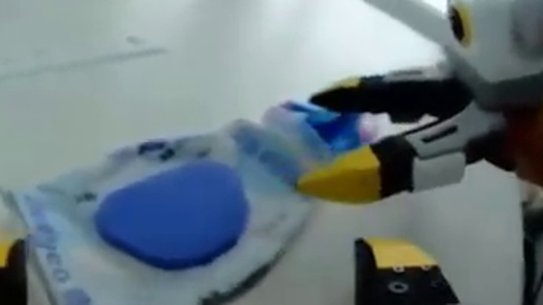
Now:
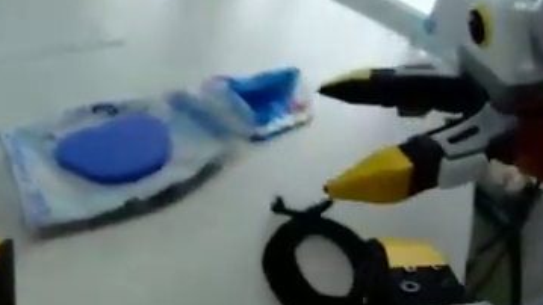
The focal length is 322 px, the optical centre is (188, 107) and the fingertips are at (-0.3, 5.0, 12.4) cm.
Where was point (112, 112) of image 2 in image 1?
[165, 155]
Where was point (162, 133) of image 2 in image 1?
[236, 190]
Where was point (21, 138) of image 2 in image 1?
[47, 199]
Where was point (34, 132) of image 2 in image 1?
[64, 189]
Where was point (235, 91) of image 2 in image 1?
[310, 125]
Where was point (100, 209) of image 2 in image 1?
out of view
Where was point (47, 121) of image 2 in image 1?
[82, 170]
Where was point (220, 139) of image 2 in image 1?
[301, 193]
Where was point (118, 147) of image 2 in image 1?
[182, 212]
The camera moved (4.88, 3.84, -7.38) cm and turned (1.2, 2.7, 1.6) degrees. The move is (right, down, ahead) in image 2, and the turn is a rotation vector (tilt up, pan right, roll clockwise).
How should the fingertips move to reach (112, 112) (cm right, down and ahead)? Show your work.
Same point in image 1: (165, 155)
Lens distortion: small
With the camera's turn undone = (165, 155) rotated by (-1.2, -2.7, -1.6) degrees = (151, 163)
Parallax in y = 163 − 112 = 51 px
Pixels from centre = 163 − 107 = 56 px
Depth = (focal length × move down − pixels from centre × move ahead) ÷ parallax = (322 × 3.84 − 56 × (-7.38)) ÷ 51 = (1236.48 − (-413.28)) ÷ 51 = 1649.76 ÷ 51 = 32.3 cm
Right of the camera ≈ -7.8 cm
Down from the camera ≈ 0.5 cm
Offset = (right, down, depth) − fingertips = (-7.8, 0.5, 32.3) − (-0.3, 5.0, 12.4) = (-7.5, -4.5, 19.9) cm
Would the fingertips close on that exact spot? no
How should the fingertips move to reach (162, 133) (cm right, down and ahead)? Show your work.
Same point in image 1: (236, 190)
Lens distortion: small
With the camera's turn undone = (236, 190) rotated by (-1.2, -2.7, -1.6) degrees = (223, 196)
Parallax in y = 196 − 133 = 63 px
Pixels from centre = 196 − 107 = 89 px
Depth = (focal length × move down − pixels from centre × move ahead) ÷ parallax = (322 × 3.84 − 89 × (-7.38)) ÷ 63 = (1236.48 − (-656.82)) ÷ 63 = 1893.3 ÷ 63 = 30.1 cm
Right of the camera = (x − centre x) × depth ÷ focal length = (162 − 188) × 30.1 ÷ 322 = -2.4 cm
Down from the camera = (y − centre y) × depth ÷ focal length = (133 − 107) × 30.1 ÷ 322 = 2.4 cm
Offset = (right, down, depth) − fingertips = (-2.4, 2.4, 30.1) − (-0.3, 5.0, 12.4) = (-2.1, -2.6, 17.7) cm
Would the fingertips close on that exact spot? no
